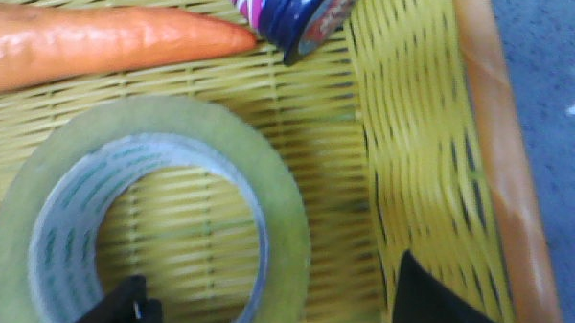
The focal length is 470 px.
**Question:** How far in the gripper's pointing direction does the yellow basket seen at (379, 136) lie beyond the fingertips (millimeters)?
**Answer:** Roughly 98 mm.

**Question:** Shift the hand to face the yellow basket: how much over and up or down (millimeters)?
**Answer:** 45 mm right and 16 mm up.

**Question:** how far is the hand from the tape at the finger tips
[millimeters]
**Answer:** Roughly 93 mm.

